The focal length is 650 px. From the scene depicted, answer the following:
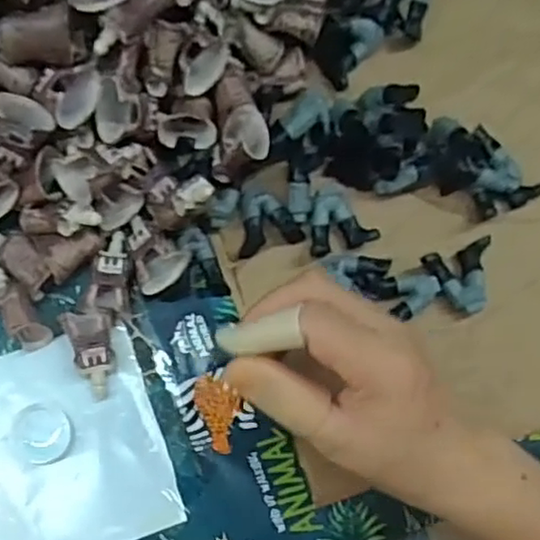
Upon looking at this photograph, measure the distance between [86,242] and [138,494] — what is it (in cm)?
14.2

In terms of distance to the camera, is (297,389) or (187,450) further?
(187,450)

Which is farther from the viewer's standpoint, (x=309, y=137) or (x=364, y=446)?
(x=309, y=137)

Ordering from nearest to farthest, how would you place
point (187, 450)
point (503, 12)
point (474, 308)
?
point (187, 450)
point (474, 308)
point (503, 12)

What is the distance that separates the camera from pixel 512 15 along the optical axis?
455 millimetres

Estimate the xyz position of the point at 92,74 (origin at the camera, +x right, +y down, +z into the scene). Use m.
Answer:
(-0.090, -0.095, 0.339)

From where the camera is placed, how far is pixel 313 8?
383mm

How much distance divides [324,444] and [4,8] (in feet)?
0.844

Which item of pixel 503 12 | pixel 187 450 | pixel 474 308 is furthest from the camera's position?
pixel 503 12

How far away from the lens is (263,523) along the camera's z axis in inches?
13.48

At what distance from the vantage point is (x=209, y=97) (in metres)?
0.387

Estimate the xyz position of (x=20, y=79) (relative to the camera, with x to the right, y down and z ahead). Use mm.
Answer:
(-129, -95, 339)

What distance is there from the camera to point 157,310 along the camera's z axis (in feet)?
1.206

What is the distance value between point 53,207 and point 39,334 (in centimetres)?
7.0

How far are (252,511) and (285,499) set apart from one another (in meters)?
0.019

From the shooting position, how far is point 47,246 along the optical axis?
1.152 feet

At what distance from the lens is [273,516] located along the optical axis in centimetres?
34.4

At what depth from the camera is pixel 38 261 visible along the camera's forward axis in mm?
349

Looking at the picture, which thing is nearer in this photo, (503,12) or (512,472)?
(512,472)

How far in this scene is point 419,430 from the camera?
29.1 centimetres

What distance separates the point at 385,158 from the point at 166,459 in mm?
207

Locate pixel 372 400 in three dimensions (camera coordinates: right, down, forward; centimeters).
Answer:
(4.2, 5.7, 28.2)

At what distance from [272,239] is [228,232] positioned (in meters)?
0.025
